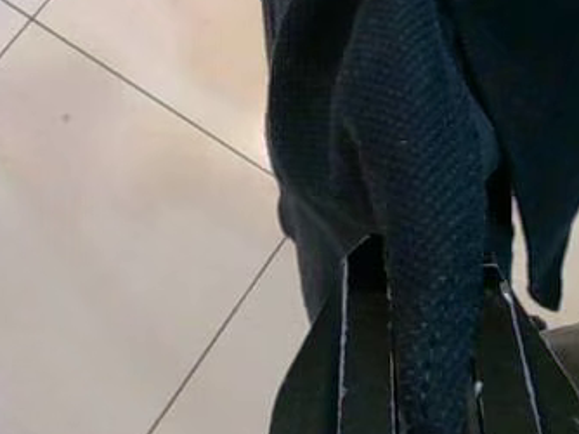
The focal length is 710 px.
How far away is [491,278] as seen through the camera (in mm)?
78

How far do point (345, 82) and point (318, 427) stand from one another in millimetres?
39

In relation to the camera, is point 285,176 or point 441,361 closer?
point 441,361

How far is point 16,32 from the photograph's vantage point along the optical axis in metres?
1.070

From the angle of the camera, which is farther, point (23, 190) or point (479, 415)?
point (23, 190)

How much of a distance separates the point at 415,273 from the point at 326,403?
0.052 feet

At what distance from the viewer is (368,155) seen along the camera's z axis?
0.260 ft

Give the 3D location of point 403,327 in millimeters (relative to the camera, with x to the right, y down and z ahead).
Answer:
(12, 11, 73)

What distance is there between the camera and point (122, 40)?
105.3 cm

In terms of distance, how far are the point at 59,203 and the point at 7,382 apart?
0.241m

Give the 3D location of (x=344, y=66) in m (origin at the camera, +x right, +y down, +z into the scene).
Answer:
(0.007, -0.018, 0.085)

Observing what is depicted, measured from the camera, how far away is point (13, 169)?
40.12 inches

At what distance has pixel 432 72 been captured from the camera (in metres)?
0.077

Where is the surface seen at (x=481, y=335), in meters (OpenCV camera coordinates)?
(0.020, 0.012, 0.074)

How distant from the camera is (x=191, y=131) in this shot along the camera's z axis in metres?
1.015

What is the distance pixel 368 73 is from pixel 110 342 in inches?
36.69

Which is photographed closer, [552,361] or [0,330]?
[552,361]

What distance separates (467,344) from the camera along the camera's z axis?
7.2cm

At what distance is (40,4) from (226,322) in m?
0.557

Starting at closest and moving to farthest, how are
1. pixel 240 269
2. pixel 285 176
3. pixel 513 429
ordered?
pixel 513 429 → pixel 285 176 → pixel 240 269

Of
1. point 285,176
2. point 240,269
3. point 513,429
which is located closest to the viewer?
point 513,429

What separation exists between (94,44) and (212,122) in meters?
0.219

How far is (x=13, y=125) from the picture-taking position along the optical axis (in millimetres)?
1034
